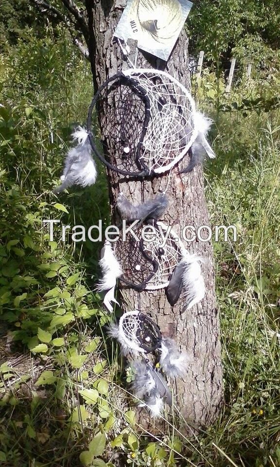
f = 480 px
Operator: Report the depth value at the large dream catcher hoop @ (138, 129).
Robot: 83.7 centimeters or so.
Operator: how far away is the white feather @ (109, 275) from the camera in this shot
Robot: 92.9 centimeters from the camera.
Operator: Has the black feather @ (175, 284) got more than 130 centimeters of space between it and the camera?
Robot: no
